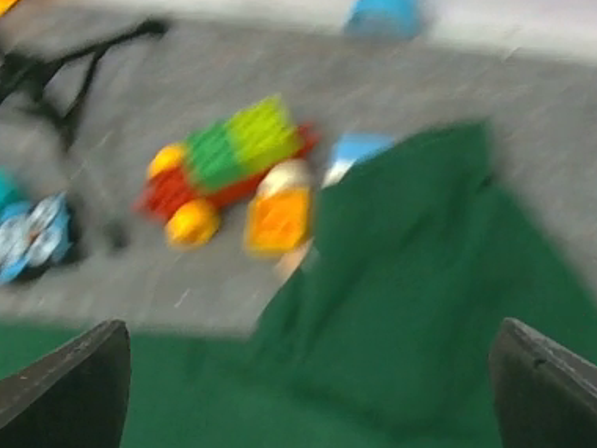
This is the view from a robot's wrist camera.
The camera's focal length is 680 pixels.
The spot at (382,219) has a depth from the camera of 36.2 cm.
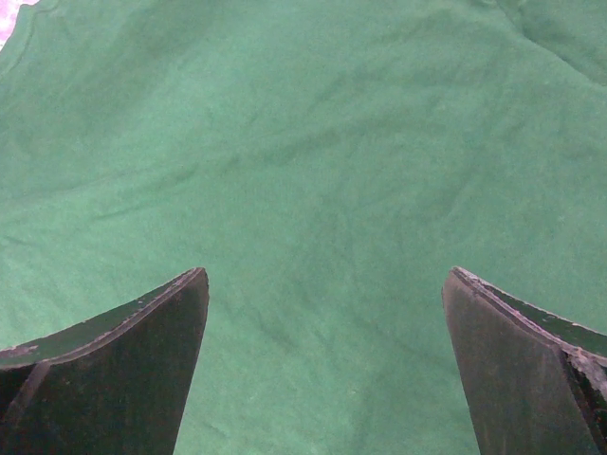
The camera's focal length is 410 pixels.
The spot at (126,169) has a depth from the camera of 32.1 cm.
